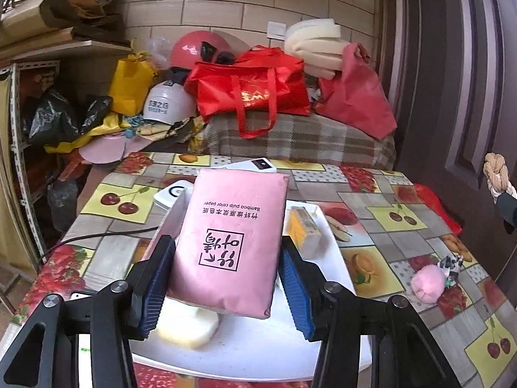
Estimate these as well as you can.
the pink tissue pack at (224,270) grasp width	5 centimetres
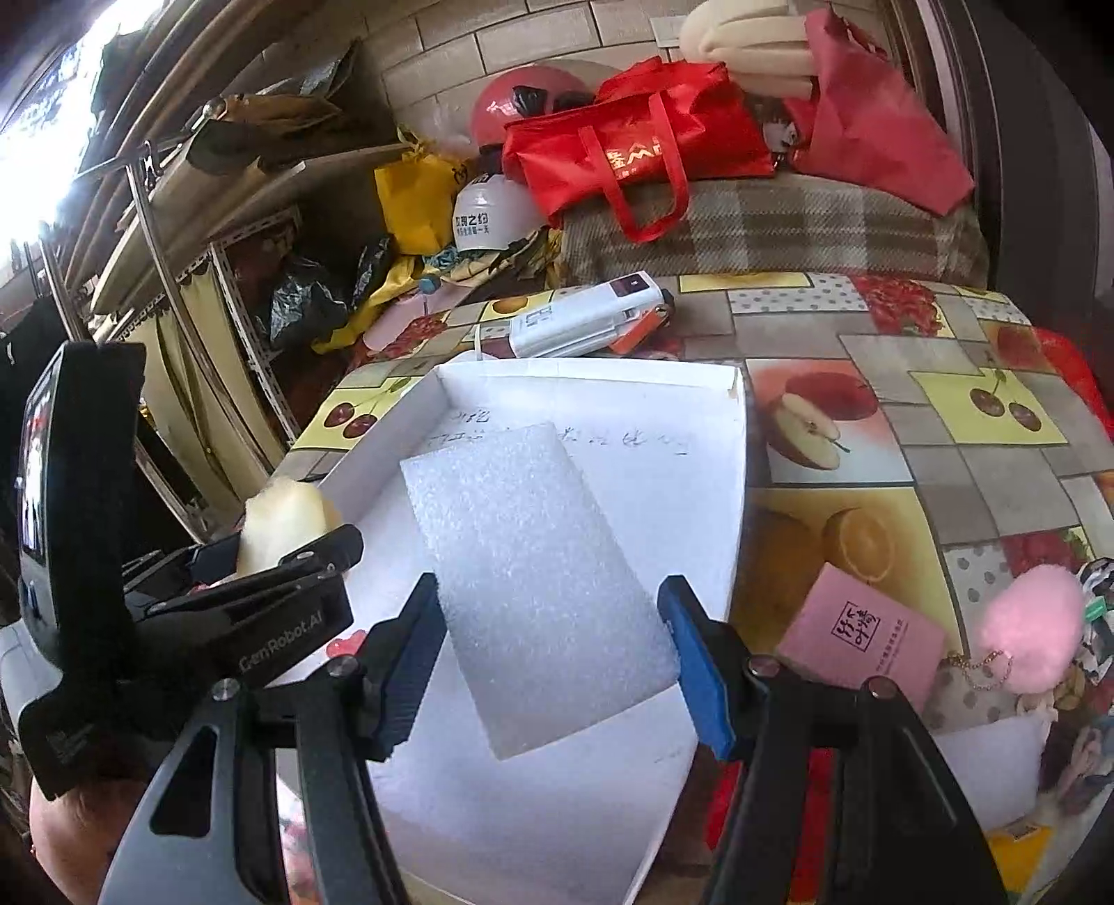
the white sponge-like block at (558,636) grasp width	5 centimetres
